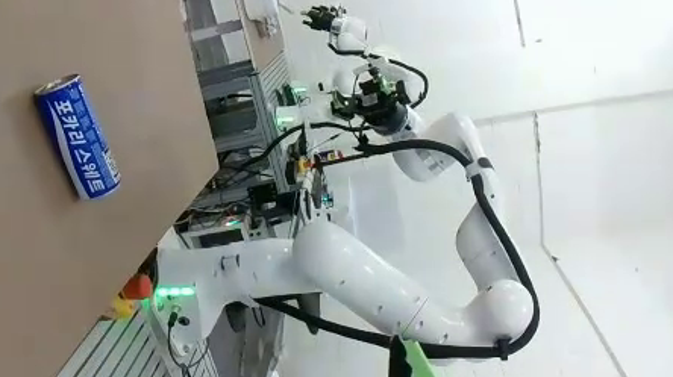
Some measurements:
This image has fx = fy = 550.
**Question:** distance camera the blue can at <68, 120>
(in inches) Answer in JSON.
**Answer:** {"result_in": 21}

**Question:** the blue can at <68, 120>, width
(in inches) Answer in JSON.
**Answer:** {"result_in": 2}

